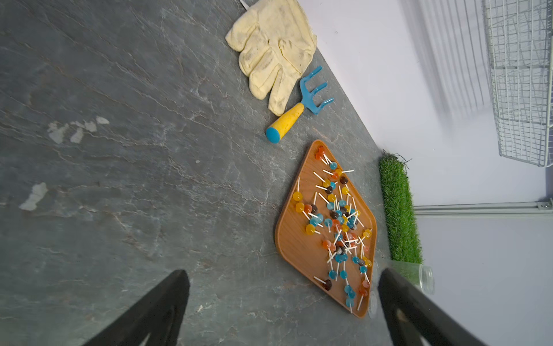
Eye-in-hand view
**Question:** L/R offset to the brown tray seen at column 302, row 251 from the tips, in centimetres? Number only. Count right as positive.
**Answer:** +3.8

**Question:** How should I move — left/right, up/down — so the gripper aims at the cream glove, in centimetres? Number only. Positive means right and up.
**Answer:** [-0.9, +12.8]

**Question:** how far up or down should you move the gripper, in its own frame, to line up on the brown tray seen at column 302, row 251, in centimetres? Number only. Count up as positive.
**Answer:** -16.0

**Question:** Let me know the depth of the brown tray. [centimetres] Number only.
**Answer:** 31.0

